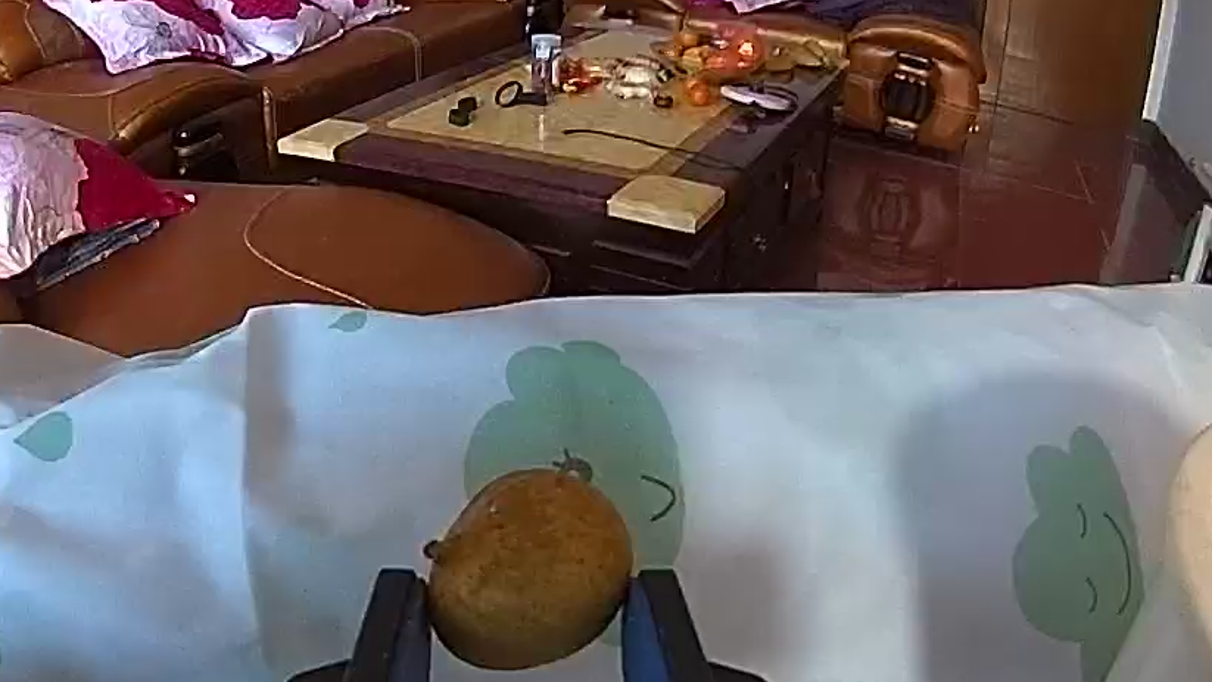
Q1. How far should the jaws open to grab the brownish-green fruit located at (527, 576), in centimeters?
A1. 2.6

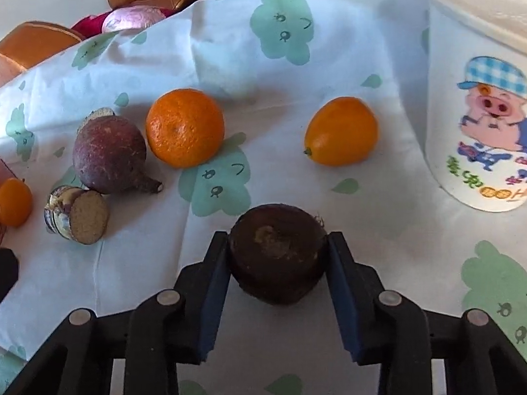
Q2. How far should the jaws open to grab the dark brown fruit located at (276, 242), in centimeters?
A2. 3.5

